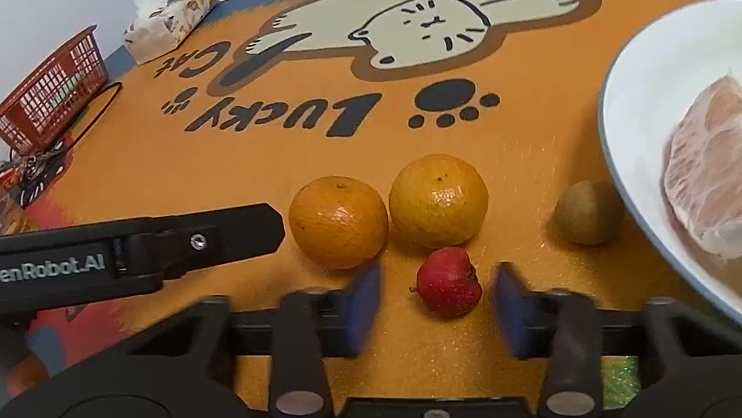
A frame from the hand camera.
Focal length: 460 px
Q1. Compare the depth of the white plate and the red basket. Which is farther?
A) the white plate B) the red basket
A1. B

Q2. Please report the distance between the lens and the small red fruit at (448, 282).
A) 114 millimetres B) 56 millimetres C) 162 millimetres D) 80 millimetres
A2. C

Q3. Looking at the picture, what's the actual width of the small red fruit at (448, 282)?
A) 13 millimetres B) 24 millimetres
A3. B

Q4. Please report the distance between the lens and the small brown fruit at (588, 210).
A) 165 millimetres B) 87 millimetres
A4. A

